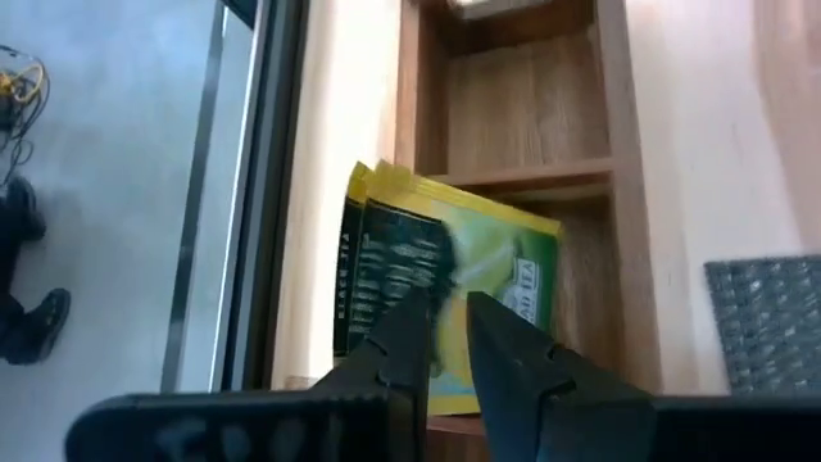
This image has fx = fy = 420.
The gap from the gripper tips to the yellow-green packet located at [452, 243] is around 27mm.
